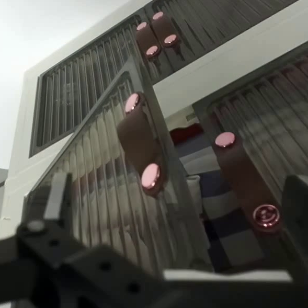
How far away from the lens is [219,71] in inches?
14.79

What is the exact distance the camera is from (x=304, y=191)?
0.15 meters

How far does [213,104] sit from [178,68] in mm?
81

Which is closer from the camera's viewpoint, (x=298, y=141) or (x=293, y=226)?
(x=293, y=226)

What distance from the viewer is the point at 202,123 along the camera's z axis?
347mm

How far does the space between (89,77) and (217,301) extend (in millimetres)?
464

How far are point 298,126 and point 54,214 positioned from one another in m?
0.23

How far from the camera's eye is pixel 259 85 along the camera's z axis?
0.35 meters

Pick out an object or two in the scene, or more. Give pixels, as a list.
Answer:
- ajar door (98,187)

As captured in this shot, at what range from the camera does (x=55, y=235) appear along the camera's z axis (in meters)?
0.11

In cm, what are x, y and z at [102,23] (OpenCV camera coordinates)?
(-8.2, -21.0, 60.6)

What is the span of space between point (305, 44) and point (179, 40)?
0.15 metres

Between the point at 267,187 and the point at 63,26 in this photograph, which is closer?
the point at 267,187

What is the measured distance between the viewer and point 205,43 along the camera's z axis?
42.4 cm

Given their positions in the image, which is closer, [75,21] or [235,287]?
[235,287]

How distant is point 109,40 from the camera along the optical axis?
0.56 m

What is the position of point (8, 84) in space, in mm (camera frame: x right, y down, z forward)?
(-262, -126, 661)

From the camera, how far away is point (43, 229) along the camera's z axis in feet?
0.36
